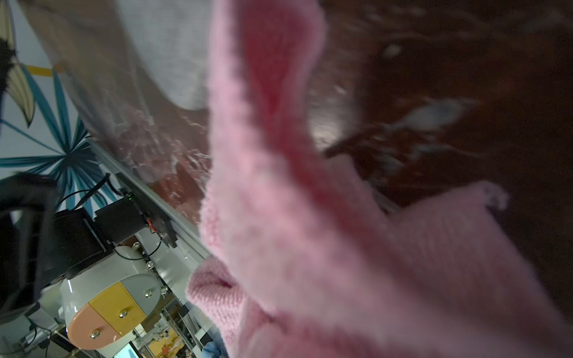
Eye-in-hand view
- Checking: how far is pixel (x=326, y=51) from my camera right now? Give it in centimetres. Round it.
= 7
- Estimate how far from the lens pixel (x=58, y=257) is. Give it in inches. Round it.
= 11
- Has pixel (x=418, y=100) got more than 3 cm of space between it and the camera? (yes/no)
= yes
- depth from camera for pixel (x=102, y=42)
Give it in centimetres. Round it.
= 18
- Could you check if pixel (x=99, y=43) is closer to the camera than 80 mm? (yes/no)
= no
